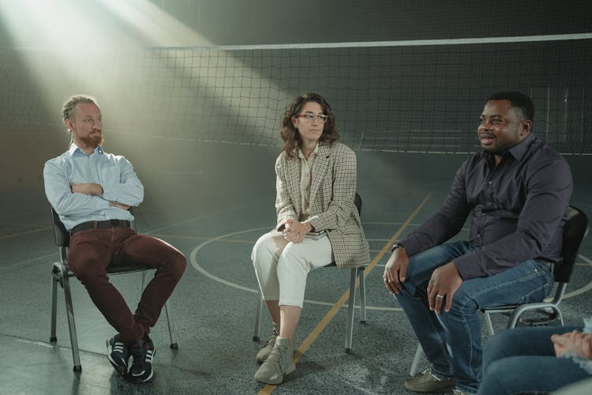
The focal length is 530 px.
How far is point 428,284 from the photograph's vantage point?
2.40 meters

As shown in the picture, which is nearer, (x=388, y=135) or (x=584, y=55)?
(x=584, y=55)

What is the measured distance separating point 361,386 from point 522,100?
1529 millimetres

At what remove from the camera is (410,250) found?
257cm

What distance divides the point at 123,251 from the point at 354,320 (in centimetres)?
155

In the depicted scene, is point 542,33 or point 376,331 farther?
point 542,33

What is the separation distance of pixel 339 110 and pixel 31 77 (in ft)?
24.4

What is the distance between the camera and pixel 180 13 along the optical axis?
12023 millimetres

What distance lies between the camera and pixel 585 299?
3902 mm

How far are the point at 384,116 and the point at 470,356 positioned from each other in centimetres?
1237

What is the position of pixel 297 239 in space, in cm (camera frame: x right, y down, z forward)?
(1, 23, 286)

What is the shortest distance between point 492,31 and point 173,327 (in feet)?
41.0

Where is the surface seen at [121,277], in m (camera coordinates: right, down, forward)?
(-1.48, 0.68, 4.51)

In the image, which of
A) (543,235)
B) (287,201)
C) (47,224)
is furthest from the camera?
(47,224)

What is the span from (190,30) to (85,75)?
322 cm

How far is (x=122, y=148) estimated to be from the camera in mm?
11055

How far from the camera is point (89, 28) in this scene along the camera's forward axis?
10.4 meters

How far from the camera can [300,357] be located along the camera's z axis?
294 cm

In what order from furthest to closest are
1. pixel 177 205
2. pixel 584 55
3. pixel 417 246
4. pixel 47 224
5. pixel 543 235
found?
pixel 584 55 → pixel 177 205 → pixel 47 224 → pixel 417 246 → pixel 543 235

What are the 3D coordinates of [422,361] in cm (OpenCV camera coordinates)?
(69, 89, 288)

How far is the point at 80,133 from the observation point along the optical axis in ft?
10.1

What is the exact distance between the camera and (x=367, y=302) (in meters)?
3.94
